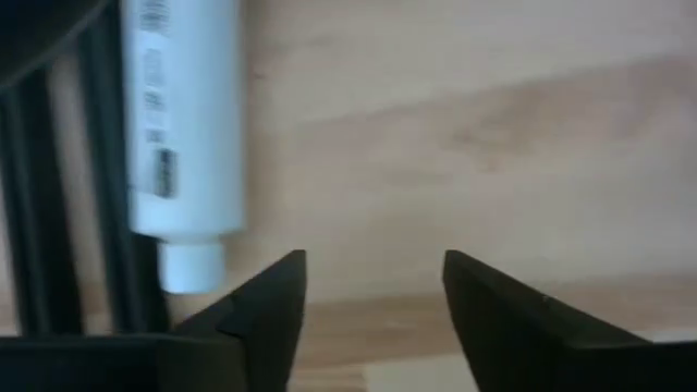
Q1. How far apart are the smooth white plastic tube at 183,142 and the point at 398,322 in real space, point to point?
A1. About 0.130m.

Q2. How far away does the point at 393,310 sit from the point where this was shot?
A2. About 0.177m.

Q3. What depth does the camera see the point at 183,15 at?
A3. About 0.144m.

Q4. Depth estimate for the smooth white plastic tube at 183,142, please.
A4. About 0.143m.

